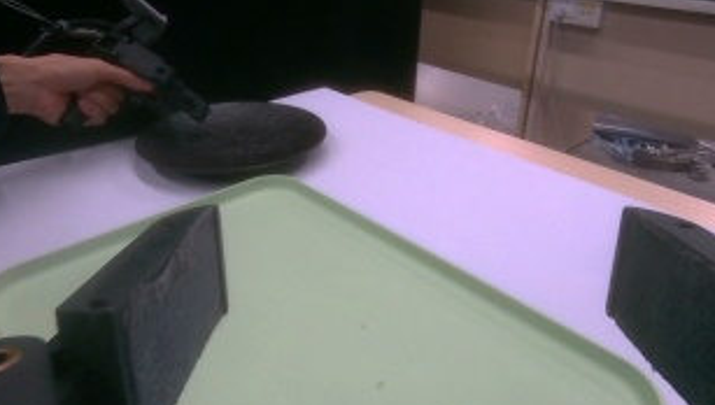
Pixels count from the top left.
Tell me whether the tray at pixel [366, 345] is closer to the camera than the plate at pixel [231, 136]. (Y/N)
Y
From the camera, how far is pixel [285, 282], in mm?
368 millimeters from the camera.
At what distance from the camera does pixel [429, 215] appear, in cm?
It's 45.4 centimeters away.
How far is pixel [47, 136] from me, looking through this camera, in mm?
About 626 millimeters.
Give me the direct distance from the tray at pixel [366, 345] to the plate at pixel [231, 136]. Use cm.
36.5 centimeters
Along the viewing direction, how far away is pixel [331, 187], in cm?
Depth: 49.9 centimeters.
